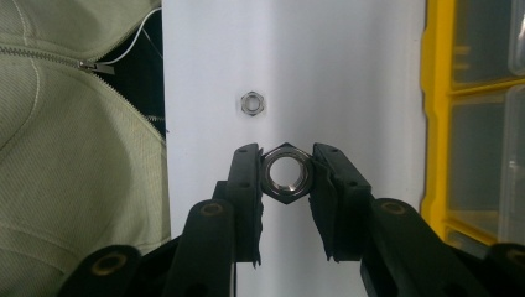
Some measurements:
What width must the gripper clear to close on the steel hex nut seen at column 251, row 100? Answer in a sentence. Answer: The span of the steel hex nut seen at column 251, row 100 from edge to edge is 2.0 centimetres.
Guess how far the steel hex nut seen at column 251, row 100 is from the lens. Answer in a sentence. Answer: The steel hex nut seen at column 251, row 100 appears at a camera distance of 26.2 centimetres.
